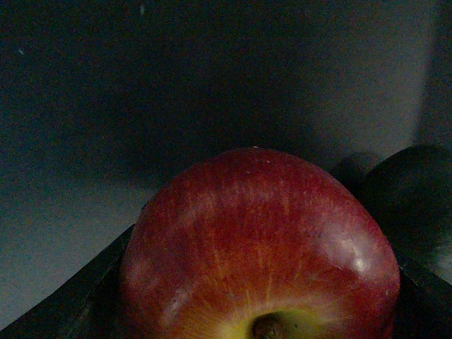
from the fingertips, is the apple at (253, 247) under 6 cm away yes
